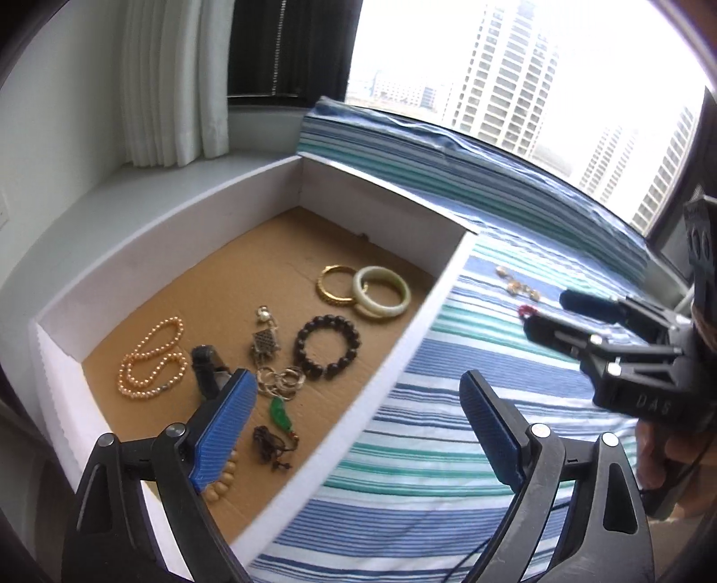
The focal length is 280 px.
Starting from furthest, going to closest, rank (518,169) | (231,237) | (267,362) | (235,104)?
(235,104) → (518,169) → (231,237) → (267,362)

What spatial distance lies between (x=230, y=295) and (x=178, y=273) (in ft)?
0.309

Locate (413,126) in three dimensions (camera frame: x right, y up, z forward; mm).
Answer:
(140, 416, 570)

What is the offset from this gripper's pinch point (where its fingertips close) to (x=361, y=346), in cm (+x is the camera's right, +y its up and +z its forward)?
(0.6, -2.1, 18.0)

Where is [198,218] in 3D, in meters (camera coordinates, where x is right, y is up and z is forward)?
(-0.207, 0.104, 0.312)

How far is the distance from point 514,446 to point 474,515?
231mm

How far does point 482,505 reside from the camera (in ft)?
0.669

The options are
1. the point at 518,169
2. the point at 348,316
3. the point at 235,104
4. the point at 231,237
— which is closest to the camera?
the point at 348,316

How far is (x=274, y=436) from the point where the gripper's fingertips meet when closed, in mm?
157

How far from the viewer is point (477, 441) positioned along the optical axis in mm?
253

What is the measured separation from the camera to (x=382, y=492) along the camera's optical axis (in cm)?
21.1

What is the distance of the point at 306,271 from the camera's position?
374 millimetres

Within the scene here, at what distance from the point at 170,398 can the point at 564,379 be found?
0.521 m

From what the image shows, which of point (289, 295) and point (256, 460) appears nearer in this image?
point (256, 460)

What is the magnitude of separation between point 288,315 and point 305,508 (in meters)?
0.215

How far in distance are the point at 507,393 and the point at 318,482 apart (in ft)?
0.884

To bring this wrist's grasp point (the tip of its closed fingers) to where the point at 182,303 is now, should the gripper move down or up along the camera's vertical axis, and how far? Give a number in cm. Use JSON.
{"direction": "up", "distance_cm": 2.7}

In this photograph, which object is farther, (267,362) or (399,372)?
(267,362)

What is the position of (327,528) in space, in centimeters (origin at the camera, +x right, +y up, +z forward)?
(-2.5, -20.3, 18.0)

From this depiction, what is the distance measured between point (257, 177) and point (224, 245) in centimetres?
11.5

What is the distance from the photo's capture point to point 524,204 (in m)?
0.590

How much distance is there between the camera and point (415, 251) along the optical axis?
404mm

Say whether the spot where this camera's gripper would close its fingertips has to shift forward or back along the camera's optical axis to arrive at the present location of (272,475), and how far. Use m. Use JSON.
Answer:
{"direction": "forward", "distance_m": 0.075}

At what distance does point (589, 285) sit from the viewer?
1.640 feet

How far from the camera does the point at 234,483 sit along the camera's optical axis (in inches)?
7.51

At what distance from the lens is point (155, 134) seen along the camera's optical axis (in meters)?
0.492

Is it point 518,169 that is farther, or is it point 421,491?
point 518,169
